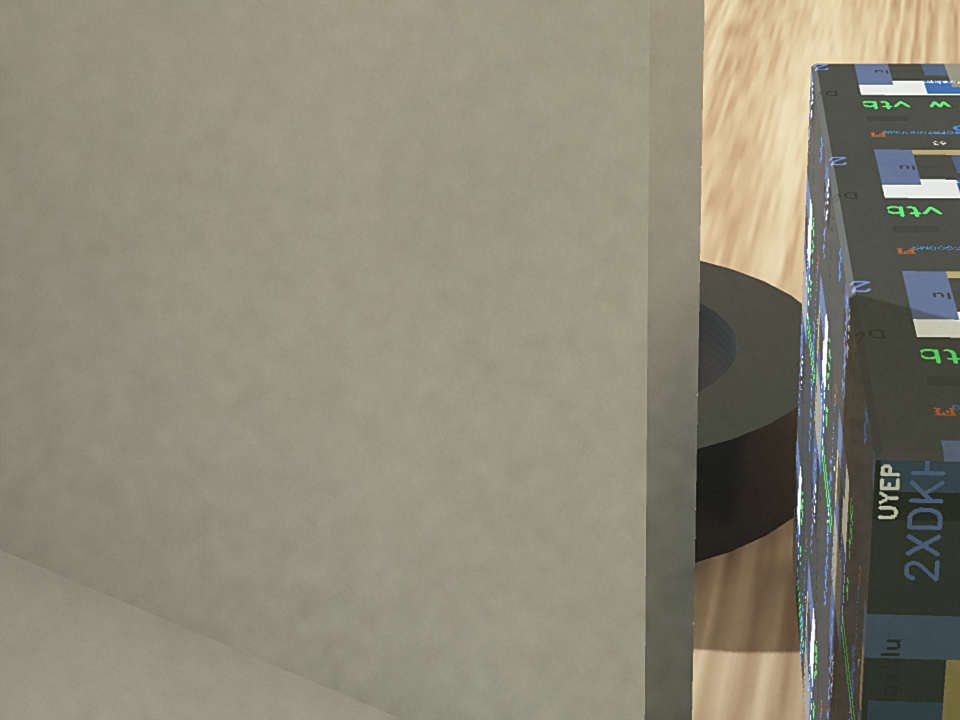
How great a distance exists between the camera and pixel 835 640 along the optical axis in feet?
0.952

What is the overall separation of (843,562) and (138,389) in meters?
0.130

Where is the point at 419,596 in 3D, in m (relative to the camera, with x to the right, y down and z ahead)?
(-0.009, 0.036, 0.328)

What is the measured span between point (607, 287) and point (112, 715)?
0.380 ft

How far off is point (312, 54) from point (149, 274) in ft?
0.184

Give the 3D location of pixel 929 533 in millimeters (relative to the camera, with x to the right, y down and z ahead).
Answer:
(49, 19, 236)

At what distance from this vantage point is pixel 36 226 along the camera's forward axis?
35.6 centimetres

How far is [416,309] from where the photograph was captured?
0.308 m

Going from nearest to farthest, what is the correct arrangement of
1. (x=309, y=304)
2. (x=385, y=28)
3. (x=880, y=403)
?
(x=880, y=403)
(x=385, y=28)
(x=309, y=304)

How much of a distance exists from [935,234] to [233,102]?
0.338 ft

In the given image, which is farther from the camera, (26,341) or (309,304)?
(26,341)

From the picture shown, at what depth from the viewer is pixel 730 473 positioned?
40.6cm

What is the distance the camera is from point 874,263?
0.284m

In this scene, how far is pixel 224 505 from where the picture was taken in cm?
35.0

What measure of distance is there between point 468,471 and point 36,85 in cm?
9.7

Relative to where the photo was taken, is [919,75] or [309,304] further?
[919,75]

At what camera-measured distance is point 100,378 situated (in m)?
0.359

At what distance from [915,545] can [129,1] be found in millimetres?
152

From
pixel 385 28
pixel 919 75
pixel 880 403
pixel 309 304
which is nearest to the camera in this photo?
pixel 880 403

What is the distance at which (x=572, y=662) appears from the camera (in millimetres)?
312

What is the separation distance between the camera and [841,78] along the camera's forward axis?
0.362 metres

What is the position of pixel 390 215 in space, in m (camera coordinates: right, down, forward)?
(-0.013, -0.020, 0.305)
